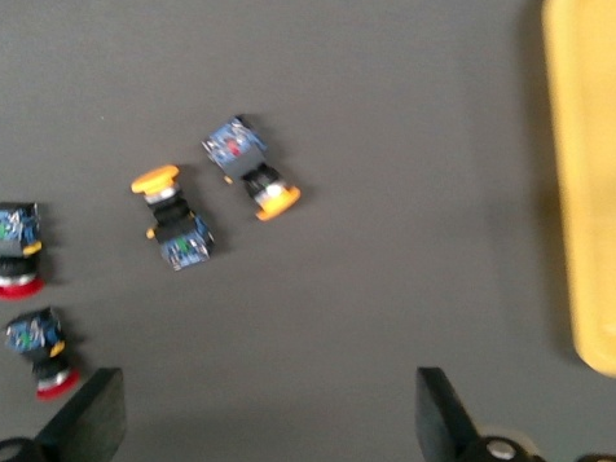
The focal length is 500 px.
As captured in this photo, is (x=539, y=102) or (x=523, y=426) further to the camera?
(x=523, y=426)

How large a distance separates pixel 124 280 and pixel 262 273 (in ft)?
0.400

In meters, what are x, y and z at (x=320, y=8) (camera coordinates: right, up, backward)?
(0.009, 0.163, -0.359)

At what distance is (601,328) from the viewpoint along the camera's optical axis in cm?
43.7

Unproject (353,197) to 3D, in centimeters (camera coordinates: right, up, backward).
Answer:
(3.7, 2.8, -40.9)

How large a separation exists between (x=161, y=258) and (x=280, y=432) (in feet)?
0.686

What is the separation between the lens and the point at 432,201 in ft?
1.340

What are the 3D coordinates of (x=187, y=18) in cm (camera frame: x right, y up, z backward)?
(-9.0, 15.8, -36.2)

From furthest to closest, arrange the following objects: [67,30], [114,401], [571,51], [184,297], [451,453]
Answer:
[184,297]
[67,30]
[571,51]
[114,401]
[451,453]

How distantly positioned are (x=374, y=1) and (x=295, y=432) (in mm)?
391

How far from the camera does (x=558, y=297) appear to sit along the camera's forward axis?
436 mm

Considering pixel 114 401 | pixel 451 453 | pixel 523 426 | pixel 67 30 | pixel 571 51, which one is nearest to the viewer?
pixel 451 453

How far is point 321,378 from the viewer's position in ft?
1.543

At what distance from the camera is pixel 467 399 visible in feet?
1.560

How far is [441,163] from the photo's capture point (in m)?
0.397

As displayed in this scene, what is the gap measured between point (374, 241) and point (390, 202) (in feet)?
0.118

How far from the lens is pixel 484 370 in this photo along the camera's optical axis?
0.465 meters

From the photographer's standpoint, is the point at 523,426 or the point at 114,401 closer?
the point at 114,401

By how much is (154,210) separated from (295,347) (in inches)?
7.01

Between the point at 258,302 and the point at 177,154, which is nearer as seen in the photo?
the point at 177,154

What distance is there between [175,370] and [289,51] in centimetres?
30.5

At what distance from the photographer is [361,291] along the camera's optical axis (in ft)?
1.440

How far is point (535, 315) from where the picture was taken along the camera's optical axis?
0.443m
